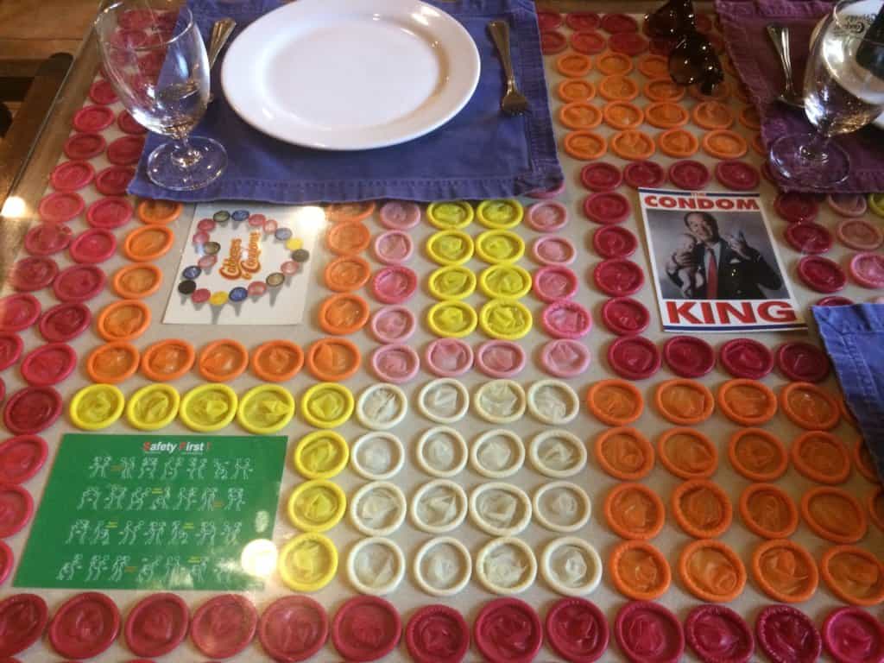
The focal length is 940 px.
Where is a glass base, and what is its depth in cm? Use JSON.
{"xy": [810, 160], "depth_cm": 79.8}
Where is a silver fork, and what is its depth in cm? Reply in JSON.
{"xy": [503, 50], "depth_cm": 86.9}
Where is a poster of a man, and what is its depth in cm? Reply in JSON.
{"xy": [715, 263], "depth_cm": 74.4}
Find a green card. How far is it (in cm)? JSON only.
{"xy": [154, 514], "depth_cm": 63.0}
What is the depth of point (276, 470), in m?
0.647
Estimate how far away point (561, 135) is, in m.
0.832
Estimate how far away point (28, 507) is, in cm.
63.0
